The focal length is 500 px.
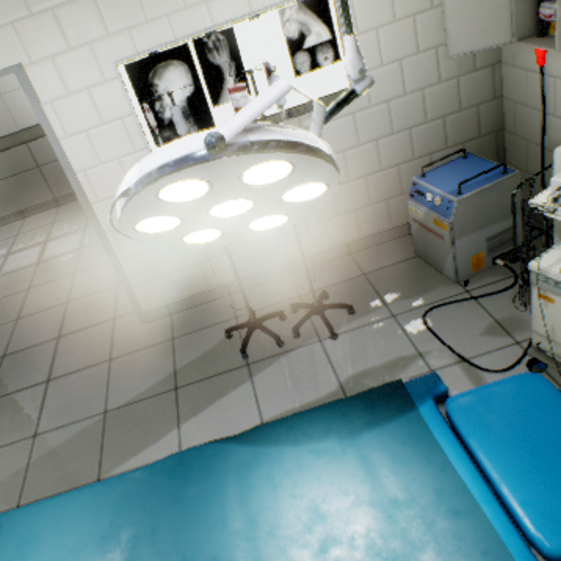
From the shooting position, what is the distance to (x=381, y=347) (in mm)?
3263

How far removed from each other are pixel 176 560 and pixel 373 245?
292 centimetres

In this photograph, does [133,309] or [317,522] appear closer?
[317,522]

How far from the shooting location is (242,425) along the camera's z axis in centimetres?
303

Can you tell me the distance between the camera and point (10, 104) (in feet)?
18.5

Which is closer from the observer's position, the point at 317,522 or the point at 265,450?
the point at 317,522

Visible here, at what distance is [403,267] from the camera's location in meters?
3.80

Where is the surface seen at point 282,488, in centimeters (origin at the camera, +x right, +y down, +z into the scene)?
(-1, 64, 169)

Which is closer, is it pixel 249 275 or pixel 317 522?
pixel 317 522

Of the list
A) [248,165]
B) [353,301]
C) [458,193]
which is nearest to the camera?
[248,165]

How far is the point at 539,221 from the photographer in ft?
12.5

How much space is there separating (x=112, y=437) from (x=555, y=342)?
2528 mm

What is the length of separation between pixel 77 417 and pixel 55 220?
360cm

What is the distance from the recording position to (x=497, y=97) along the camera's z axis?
363 cm

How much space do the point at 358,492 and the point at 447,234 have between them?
6.48 ft

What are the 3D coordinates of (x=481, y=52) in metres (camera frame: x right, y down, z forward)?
(1.34, -1.55, 3.41)

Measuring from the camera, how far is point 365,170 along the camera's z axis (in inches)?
146

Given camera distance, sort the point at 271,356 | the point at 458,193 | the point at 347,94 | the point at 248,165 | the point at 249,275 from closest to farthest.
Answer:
1. the point at 248,165
2. the point at 347,94
3. the point at 458,193
4. the point at 271,356
5. the point at 249,275

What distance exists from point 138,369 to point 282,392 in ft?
3.67

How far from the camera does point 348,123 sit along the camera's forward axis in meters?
3.47

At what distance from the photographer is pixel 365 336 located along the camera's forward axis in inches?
132

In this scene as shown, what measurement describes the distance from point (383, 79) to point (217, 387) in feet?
7.61

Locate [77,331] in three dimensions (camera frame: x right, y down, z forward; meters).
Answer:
(-1.72, 0.42, 4.13)
